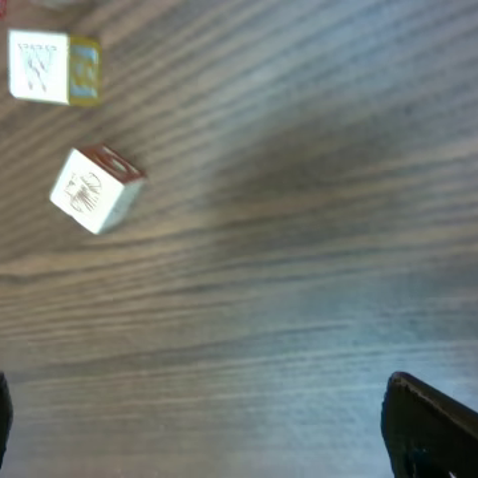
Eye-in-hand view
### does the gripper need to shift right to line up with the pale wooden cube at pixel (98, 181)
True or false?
false

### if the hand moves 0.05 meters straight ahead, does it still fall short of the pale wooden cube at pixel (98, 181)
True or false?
true

